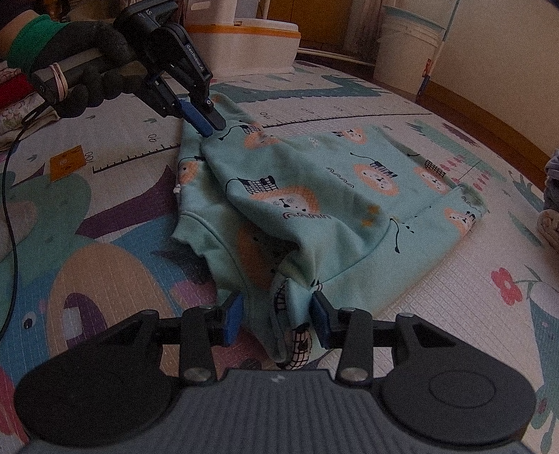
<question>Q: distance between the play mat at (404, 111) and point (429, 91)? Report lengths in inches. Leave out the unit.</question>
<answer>36.5</answer>
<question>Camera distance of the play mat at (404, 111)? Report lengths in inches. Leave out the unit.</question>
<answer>27.7</answer>
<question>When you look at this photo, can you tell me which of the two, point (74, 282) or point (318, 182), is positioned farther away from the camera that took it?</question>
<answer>point (318, 182)</answer>
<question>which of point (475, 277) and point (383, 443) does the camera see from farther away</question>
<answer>point (475, 277)</answer>
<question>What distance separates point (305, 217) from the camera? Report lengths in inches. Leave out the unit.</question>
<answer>7.1</answer>
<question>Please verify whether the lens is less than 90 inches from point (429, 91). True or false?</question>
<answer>True.</answer>
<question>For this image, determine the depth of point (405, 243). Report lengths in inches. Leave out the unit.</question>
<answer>8.2</answer>
